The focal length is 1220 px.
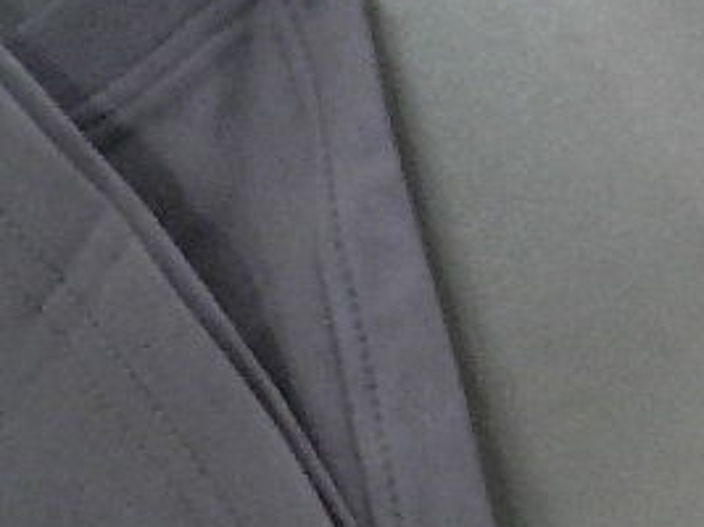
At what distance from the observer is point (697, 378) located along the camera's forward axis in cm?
18.6

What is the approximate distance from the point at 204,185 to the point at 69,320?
3.1 cm

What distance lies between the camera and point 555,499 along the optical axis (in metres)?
0.19

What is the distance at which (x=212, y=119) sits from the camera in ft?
0.64

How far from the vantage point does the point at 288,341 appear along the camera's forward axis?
0.19 meters

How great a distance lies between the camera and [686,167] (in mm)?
187

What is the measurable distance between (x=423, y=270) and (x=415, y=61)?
0.03 metres

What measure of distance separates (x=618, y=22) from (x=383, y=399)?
0.07 meters

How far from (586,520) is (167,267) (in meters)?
0.08

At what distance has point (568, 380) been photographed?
189mm

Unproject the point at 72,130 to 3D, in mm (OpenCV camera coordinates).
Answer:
(-45, -21, 198)

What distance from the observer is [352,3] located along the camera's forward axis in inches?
7.64

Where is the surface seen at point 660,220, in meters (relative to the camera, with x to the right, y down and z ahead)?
(0.046, -0.006, 0.187)

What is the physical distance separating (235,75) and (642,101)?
62mm

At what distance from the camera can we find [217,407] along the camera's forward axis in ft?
0.61

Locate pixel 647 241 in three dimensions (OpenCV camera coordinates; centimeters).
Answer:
(4.4, -0.3, 18.8)

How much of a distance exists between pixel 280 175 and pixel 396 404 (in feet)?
0.13

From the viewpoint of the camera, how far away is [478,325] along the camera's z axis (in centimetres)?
19.1
